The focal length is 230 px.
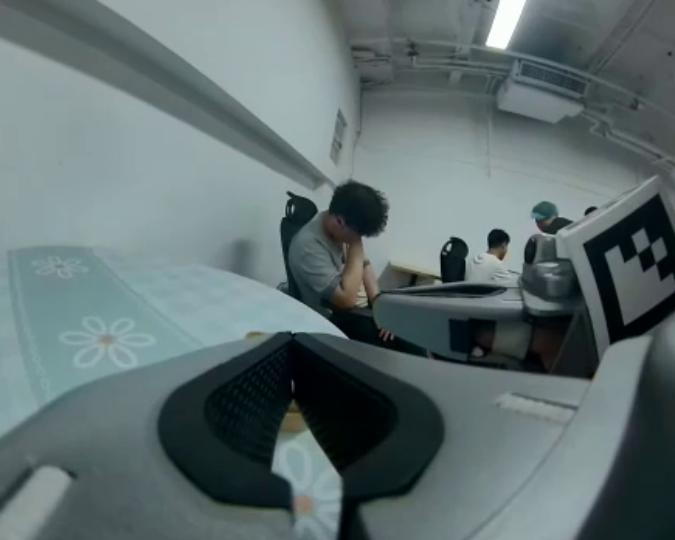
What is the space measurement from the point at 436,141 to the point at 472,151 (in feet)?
1.630

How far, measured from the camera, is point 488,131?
8.687 ft

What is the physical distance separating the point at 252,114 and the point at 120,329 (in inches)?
44.12

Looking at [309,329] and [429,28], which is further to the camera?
[429,28]

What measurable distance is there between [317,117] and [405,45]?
139.5 centimetres

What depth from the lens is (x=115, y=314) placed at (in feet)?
1.154

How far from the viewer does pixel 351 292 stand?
3.367 feet

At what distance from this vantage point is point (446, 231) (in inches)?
116.25

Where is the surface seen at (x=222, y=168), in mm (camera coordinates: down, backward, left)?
(-543, -1084, 619)

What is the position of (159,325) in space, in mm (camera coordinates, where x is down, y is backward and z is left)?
(128, -392, 348)

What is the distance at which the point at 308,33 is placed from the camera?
1.149 metres

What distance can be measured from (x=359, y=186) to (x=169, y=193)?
86.1 centimetres

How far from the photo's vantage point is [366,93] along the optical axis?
2953mm

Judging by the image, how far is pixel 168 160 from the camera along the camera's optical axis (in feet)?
2.461

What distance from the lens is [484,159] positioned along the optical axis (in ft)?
8.934

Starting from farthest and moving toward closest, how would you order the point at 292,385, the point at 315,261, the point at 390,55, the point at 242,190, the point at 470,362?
1. the point at 390,55
2. the point at 242,190
3. the point at 315,261
4. the point at 470,362
5. the point at 292,385

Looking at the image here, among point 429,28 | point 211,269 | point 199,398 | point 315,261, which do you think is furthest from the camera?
point 429,28

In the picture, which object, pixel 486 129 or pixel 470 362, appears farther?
pixel 486 129

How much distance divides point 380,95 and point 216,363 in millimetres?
3905

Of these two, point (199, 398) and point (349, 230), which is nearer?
point (199, 398)

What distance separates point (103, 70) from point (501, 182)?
3.807m

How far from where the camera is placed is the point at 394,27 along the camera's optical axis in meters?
1.755

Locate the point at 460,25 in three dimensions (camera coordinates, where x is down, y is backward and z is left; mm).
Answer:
(-2435, -1574, -1477)
